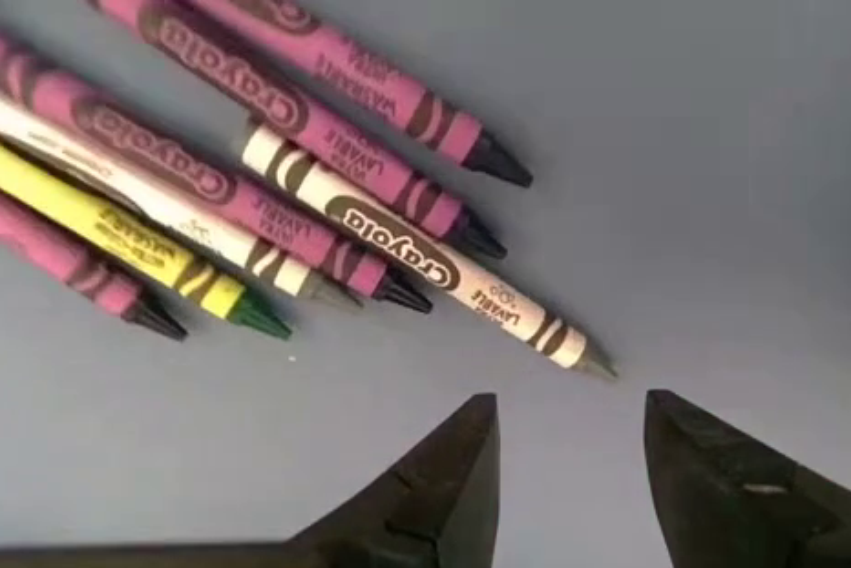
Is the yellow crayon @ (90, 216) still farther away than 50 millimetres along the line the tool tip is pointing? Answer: No.
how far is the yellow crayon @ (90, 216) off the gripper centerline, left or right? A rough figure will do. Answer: Left 9 centimetres.
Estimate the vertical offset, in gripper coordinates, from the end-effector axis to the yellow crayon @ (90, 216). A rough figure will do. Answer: Up 4 centimetres.
